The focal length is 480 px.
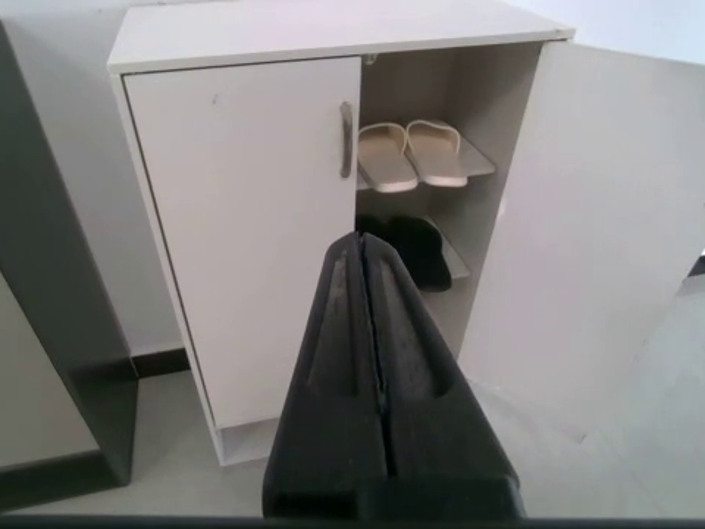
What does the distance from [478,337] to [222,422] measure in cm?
49.1

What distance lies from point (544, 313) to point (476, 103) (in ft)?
1.161

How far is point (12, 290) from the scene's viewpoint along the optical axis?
579 mm

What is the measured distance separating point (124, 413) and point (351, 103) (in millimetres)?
786

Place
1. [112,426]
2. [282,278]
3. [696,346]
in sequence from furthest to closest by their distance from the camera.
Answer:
[696,346]
[112,426]
[282,278]

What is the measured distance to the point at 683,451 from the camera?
3.586 feet

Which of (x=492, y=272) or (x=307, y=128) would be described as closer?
(x=307, y=128)

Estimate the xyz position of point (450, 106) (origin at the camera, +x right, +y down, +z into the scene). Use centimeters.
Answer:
(17.3, -28.5, 89.8)

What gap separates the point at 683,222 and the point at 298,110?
0.477 metres

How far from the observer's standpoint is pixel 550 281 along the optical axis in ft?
2.509

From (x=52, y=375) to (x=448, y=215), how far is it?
2.405 feet

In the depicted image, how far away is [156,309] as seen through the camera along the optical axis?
104.2 centimetres

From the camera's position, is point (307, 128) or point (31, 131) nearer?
point (307, 128)

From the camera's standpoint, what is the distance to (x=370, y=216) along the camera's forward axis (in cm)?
101.0

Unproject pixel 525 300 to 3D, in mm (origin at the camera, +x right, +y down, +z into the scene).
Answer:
(277, 59, 810)

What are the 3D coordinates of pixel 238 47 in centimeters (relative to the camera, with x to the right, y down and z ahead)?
(-11.8, -22.3, 49.7)

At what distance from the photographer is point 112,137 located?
0.788 meters

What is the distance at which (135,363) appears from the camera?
1.100 m

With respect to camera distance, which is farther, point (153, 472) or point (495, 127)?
point (153, 472)

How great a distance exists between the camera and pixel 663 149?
57.9cm

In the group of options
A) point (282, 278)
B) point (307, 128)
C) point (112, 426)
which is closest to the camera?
point (307, 128)

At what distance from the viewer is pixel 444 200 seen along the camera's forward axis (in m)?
0.983

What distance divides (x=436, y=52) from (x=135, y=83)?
0.558 m
